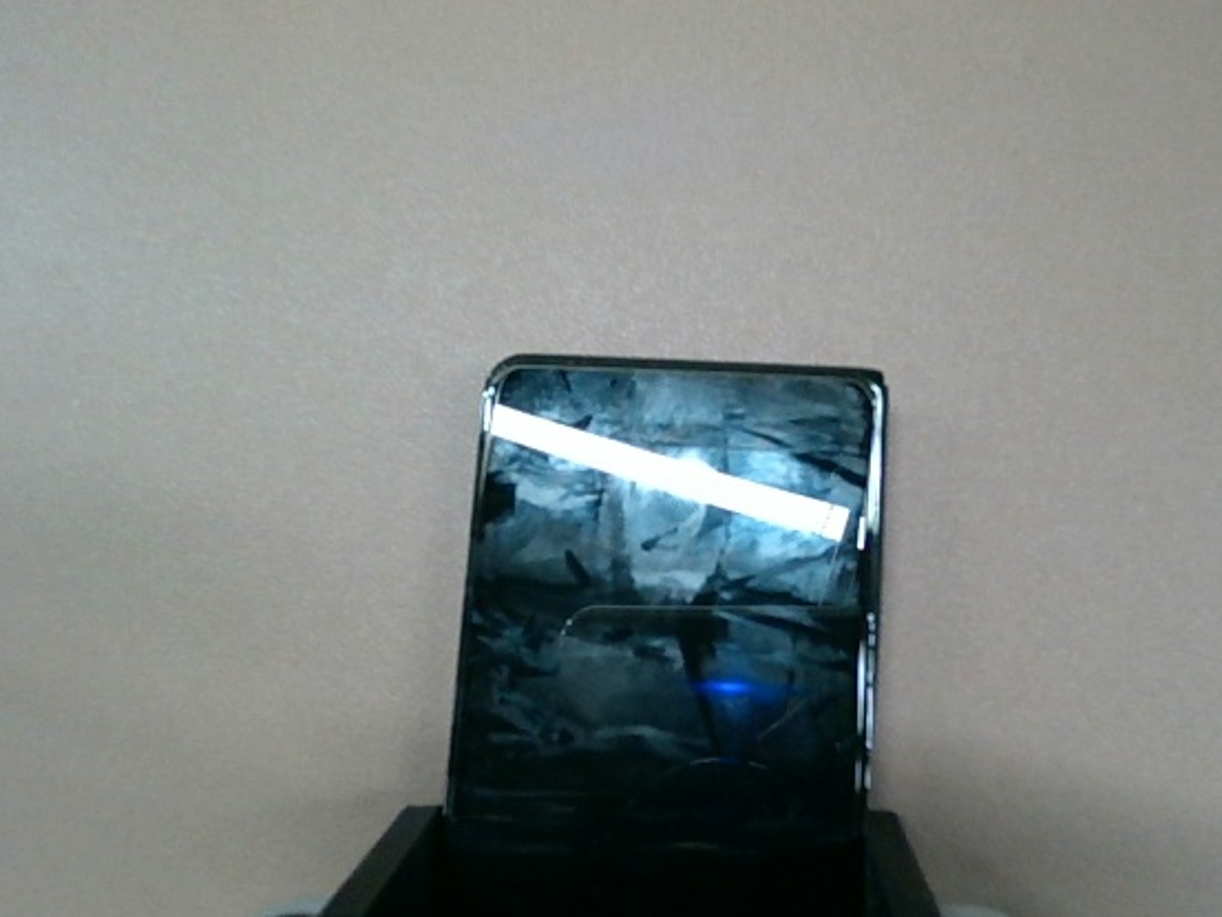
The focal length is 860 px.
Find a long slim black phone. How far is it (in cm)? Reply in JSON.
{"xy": [659, 767], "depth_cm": 14.0}
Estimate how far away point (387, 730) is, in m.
0.157
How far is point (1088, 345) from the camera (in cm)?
15.8
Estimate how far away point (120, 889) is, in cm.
15.6
